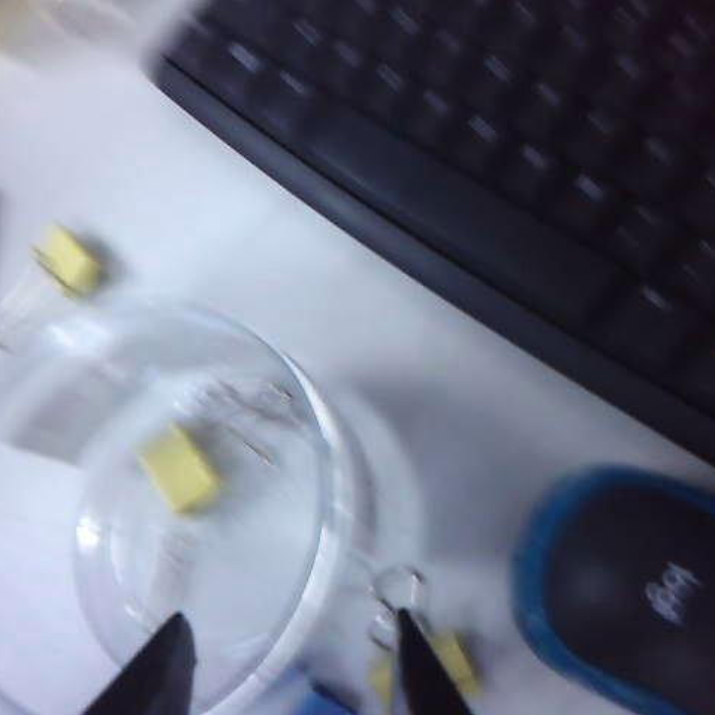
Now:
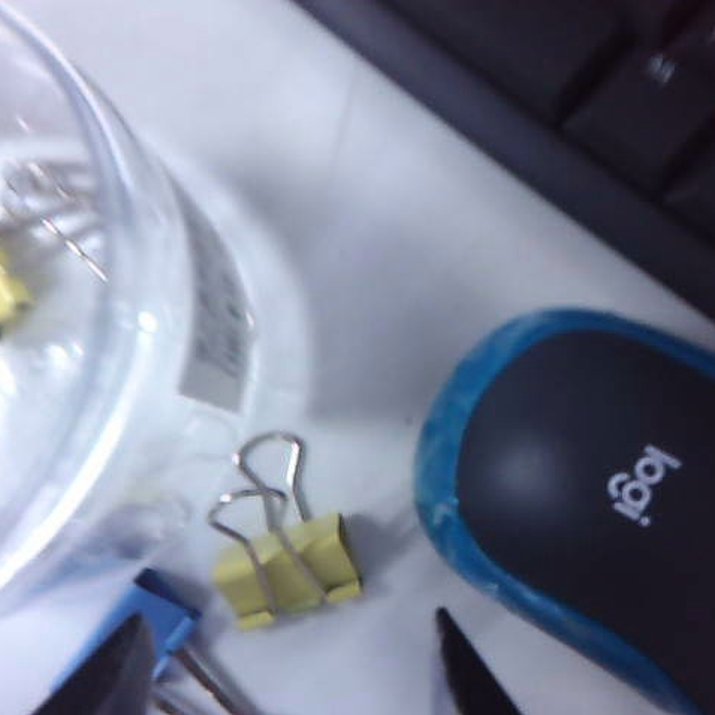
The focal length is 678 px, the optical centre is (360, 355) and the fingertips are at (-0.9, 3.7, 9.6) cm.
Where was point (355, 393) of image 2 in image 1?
[456, 535]
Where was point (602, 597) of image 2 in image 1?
[655, 675]
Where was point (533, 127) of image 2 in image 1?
[572, 342]
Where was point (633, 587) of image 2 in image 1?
[675, 665]
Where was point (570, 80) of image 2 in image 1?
[591, 308]
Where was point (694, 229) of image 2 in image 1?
[697, 407]
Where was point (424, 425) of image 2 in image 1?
[512, 558]
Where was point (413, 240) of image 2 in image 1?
[489, 420]
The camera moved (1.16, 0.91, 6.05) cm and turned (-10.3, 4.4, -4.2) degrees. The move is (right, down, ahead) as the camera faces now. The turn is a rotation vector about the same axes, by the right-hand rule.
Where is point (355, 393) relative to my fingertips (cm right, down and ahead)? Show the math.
In image 1: (456, 535)
Lens distortion: small
Corrected for the turn = (456, 535) rotated by (10.3, -4.4, 4.2) degrees = (393, 413)
Shift in x = 393 − 355 = 38 px
Pixels from centre = 393 − 360 = 33 px
Depth = (focal length × move right − pixels from centre × move ahead) / shift = (678 × 1.16 − 33 × 6.05) / 38 = (786.48 − 199.65) / 38 = 586.83 / 38 = 15.4 cm
Right of the camera = (x − centre x) × depth / focal length = (355 − 360) × 15.4 / 678 = -0.1 cm
Down from the camera = (y − centre y) × depth / focal length = (393 − 355) × 15.4 / 678 = 0.9 cm
From the fingertips = (right, down, depth) − fingertips = (-0.1, 0.9, 15.4) − (-0.9, 3.7, 9.6) = (0.8, -2.8, 5.8) cm
Between the fingers? no
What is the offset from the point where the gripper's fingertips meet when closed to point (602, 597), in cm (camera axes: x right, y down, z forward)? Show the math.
In image 1: (655, 675)
Lens distortion: small
Corrected for the turn = (655, 675) rotated by (10.3, -4.4, 4.2) degrees = (561, 546)
Shift in y = 546 − 597 = -51 px
Pixels from centre = 546 − 355 = 191 px
Depth = (focal length × move down − pixels from centre × move ahead) / shift = (678 × 0.91 − 191 × 6.05) / (-51) = (616.98 − 1155.55) / (-51) = -538.57 / (-51) = 10.6 cm
Right of the camera = (x − centre x) × depth / focal length = (602 − 360) × 10.6 / 678 = 3.8 cm
Down from the camera = (y − centre y) × depth / focal length = (597 − 355) × 10.6 / 678 = 3.8 cm
From the fingertips = (right, down, depth) − fingertips = (3.8, 3.8, 10.6) − (-0.9, 3.7, 9.6) = (4.7, 0.1, 1.0) cm
Between the fingers? maybe
